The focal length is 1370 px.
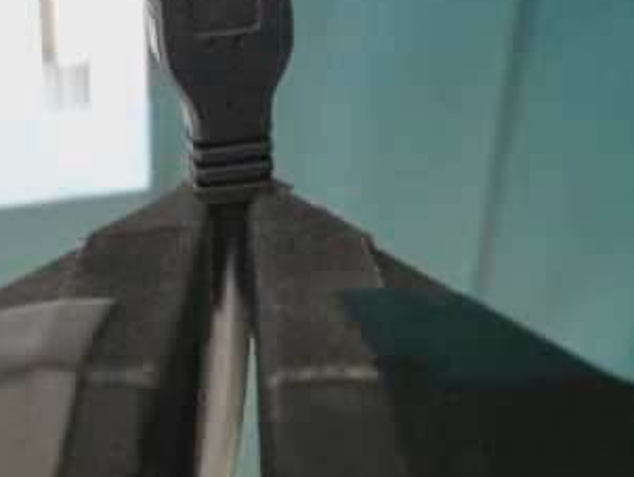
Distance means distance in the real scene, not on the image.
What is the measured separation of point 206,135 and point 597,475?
8.5 centimetres

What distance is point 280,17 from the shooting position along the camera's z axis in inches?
5.83

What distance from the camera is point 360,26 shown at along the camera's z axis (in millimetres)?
277

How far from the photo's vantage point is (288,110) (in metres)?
0.283

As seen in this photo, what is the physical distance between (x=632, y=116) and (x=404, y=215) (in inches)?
2.25

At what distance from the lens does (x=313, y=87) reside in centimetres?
28.2

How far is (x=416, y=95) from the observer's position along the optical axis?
29.1 cm

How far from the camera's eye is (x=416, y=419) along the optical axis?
8.1 cm

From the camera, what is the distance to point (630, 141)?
0.318 metres

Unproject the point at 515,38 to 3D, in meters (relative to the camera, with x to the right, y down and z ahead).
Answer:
(0.042, -0.042, 0.291)

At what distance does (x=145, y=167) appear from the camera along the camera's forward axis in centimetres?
27.2

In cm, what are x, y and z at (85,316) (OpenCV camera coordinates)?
(-1.6, 0.5, 9.5)

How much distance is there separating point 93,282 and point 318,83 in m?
0.178

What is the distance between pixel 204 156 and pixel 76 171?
12.0 cm

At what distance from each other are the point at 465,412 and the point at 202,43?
7.7 centimetres

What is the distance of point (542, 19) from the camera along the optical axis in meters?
0.290

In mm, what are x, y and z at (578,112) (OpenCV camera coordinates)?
(58, -28, 308)
